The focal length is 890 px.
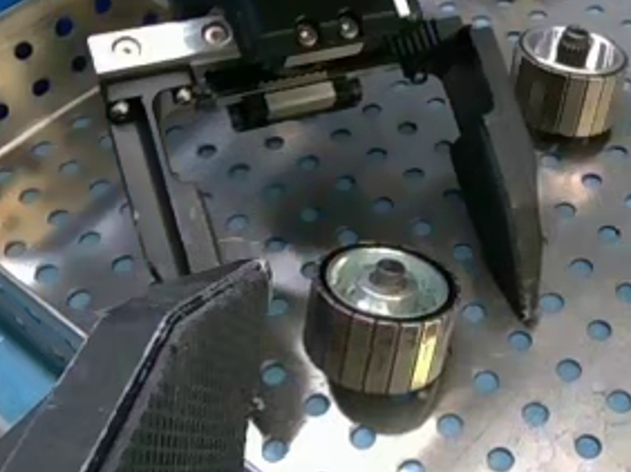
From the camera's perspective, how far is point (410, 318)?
209mm

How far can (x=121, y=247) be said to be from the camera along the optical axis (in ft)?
0.882

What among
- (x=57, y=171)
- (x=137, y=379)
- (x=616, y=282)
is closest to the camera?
(x=137, y=379)

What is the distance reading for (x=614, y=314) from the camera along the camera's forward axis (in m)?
0.230

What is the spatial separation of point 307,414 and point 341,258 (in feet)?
0.131

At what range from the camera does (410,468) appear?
21.2 cm

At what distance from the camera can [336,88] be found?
9.42 inches

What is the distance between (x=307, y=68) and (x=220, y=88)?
2.2 cm

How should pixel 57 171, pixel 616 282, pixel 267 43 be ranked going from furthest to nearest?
pixel 57 171 > pixel 616 282 > pixel 267 43

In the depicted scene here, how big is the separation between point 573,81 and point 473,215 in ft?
0.166

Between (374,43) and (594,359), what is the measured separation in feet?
0.322

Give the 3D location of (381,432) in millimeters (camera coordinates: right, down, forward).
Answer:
(16, 48, 219)

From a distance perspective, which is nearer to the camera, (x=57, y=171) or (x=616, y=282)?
(x=616, y=282)

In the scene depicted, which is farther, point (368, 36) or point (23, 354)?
point (23, 354)

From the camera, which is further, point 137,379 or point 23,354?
point 23,354

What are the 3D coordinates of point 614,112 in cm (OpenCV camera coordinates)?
(9.4, -3.9, 26.8)

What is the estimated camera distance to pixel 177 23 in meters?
0.212

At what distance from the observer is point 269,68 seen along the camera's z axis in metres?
0.214

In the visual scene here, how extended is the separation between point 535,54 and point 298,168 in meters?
0.082

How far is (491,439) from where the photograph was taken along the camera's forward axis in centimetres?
21.3

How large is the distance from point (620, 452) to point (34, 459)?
17.0 centimetres

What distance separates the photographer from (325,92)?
23.6cm

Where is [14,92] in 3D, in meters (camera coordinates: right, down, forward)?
(-0.092, -0.045, 0.290)
